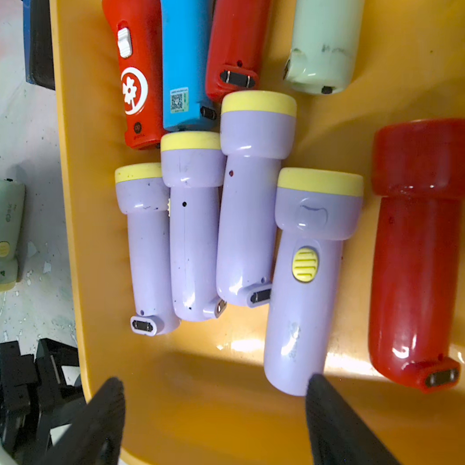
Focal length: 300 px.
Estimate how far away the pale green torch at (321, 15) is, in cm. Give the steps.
True size ~ 3.6 cm
Edges: (295, 12), (361, 21)
Size in pixels = sqrt((361 - 295)**2 + (21 - 12)**2) = 67 px
Distance = focal length * true size / size in pixels = 300 * 3.6 / 67 = 16.1 cm
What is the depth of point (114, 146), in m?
0.24
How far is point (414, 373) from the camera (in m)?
0.14
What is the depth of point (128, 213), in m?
0.23
